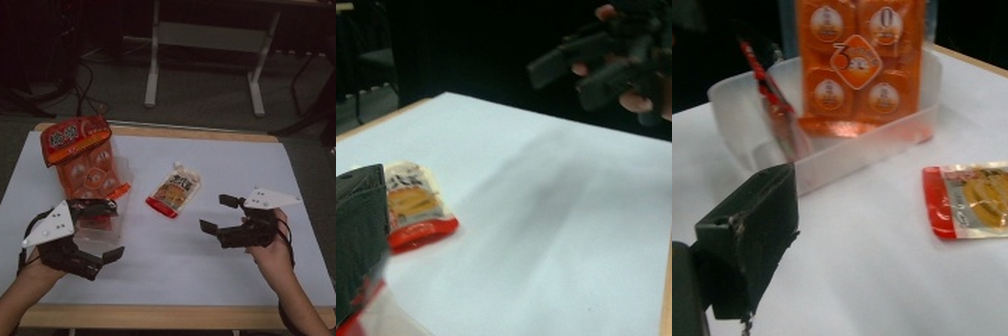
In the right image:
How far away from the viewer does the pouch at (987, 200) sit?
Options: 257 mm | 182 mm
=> 257 mm
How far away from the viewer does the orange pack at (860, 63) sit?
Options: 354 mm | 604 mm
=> 354 mm
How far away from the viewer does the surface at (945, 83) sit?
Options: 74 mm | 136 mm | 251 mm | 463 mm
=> 463 mm
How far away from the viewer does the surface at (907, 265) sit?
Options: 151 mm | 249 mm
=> 249 mm
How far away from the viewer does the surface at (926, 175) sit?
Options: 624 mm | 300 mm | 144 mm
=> 300 mm
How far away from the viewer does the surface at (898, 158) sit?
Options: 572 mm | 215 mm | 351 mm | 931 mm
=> 351 mm
